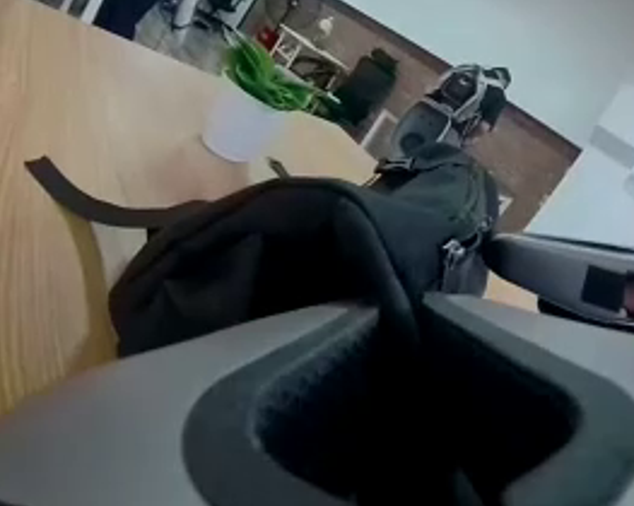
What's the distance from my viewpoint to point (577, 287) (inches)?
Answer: 6.0
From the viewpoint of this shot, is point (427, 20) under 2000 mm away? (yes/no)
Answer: no
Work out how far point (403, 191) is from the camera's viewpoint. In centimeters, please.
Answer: 38.2
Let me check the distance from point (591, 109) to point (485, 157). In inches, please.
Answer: 41.1
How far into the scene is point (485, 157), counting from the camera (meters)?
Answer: 2.977
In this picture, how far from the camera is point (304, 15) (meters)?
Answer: 4.005
